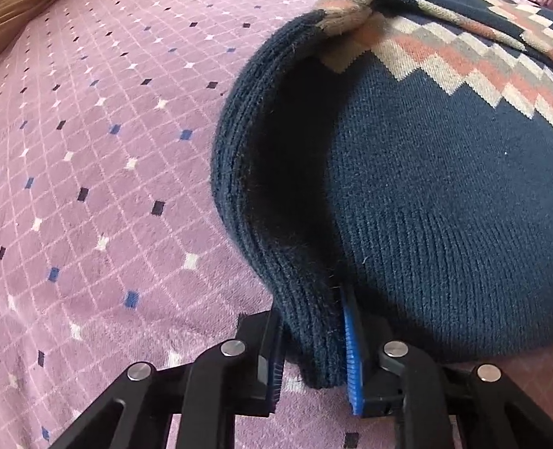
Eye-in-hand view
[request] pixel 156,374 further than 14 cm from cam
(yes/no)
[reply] No.
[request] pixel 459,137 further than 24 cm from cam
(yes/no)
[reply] No.
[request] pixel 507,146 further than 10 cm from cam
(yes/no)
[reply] Yes.
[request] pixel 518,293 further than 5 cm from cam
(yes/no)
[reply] Yes.
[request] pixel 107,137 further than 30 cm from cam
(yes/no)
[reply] No.
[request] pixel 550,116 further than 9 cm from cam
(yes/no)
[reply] Yes.
